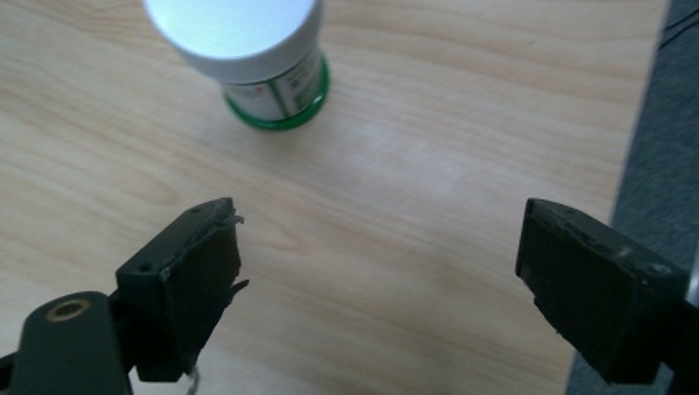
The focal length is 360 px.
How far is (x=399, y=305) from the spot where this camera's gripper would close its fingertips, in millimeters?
33

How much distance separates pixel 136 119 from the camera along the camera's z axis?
13.1 cm

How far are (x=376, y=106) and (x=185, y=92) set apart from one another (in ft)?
0.232

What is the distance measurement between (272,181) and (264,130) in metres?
0.019

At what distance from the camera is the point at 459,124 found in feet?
0.428

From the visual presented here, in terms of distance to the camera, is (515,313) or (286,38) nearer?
(286,38)

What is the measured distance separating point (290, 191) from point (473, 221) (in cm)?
6.6

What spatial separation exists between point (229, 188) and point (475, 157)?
8.9 cm

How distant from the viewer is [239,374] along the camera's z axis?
120 millimetres

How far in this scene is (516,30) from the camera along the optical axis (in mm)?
135

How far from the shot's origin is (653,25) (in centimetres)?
13.5

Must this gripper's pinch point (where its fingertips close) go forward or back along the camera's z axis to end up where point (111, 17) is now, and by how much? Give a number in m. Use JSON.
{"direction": "forward", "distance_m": 0.023}

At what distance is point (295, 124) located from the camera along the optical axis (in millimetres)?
128

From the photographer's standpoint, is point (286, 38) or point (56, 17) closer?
point (286, 38)

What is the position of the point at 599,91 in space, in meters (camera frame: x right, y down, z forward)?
(0.093, -0.039, 0.132)

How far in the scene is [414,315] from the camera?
122 millimetres

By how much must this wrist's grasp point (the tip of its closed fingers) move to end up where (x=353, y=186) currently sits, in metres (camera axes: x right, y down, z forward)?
(-0.007, -0.010, 0.015)

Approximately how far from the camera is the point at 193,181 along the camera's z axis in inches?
5.03

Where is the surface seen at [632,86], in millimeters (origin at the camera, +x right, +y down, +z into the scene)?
(106, -41, 132)

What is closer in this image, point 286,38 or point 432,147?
point 286,38

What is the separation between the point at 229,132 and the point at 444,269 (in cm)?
9.1

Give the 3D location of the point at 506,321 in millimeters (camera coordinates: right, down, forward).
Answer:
(54, 43, 122)

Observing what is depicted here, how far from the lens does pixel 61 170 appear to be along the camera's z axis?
0.421 ft

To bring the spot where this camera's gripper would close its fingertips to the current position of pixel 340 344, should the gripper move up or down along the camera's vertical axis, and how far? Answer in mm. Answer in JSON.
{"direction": "down", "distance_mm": 44}
